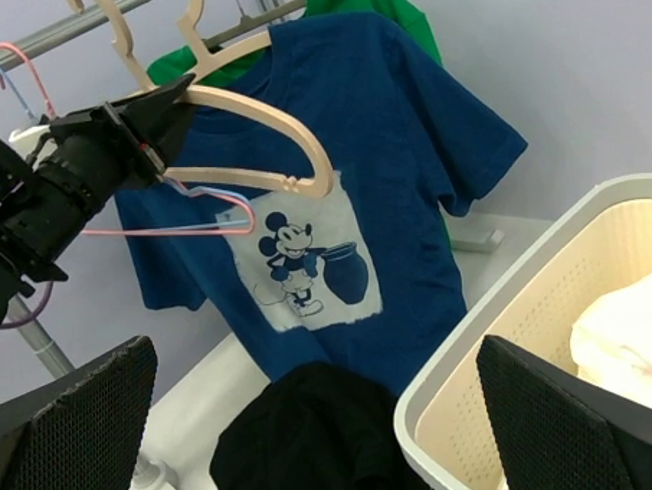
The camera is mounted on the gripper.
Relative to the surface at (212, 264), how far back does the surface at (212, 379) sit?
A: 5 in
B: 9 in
A
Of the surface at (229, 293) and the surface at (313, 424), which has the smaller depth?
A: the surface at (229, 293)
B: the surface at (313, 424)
B
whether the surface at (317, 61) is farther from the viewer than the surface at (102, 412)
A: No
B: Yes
B
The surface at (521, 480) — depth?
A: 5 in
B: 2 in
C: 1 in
A
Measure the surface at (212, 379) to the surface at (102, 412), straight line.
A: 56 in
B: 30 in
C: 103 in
B
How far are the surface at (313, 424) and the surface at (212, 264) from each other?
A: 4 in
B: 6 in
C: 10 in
C
